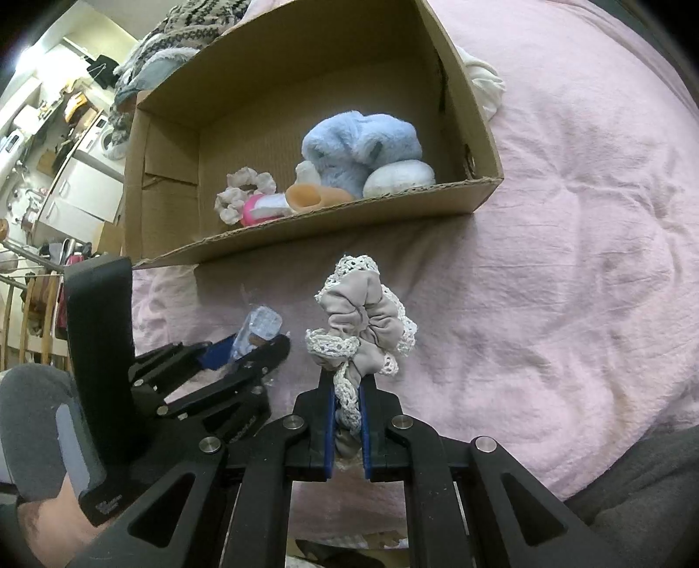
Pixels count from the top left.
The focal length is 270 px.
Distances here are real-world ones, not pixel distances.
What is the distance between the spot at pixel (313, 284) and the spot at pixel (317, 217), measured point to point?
7.9 centimeters
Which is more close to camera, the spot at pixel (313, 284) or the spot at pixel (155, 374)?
the spot at pixel (155, 374)
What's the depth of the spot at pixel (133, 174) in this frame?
17.3 centimeters
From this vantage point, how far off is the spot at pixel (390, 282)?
17.8 centimeters
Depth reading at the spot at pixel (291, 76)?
19.4 centimeters
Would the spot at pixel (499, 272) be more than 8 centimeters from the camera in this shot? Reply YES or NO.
YES
